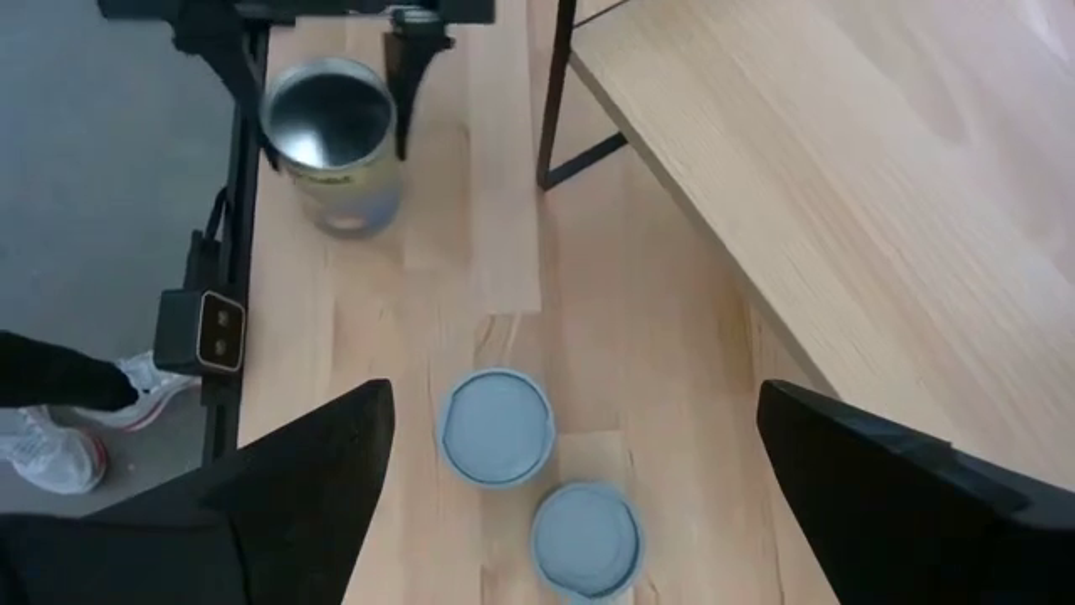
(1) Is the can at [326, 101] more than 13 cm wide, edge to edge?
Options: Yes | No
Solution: No
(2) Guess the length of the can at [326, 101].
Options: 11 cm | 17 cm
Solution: 11 cm
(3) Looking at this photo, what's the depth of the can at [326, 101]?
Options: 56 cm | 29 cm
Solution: 29 cm
